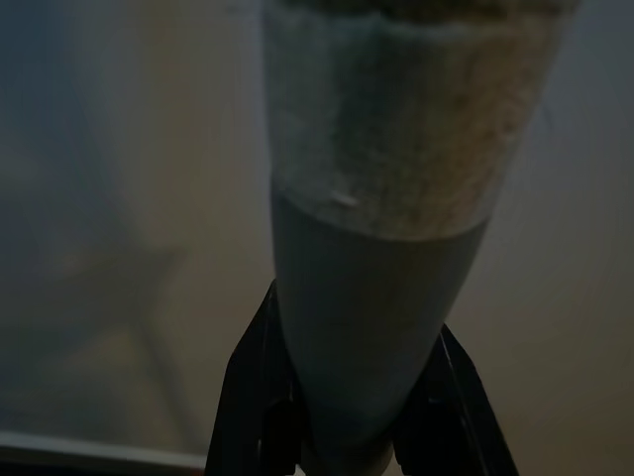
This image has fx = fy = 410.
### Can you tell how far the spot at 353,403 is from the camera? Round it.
around 7 centimetres

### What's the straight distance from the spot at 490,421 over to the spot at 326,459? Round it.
around 3 centimetres

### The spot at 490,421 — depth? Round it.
around 6 centimetres

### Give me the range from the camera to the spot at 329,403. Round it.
around 7 centimetres

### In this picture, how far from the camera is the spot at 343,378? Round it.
around 6 centimetres

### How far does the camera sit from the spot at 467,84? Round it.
around 6 centimetres

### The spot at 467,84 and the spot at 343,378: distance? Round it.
around 5 centimetres

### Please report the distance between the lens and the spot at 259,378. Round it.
around 6 centimetres

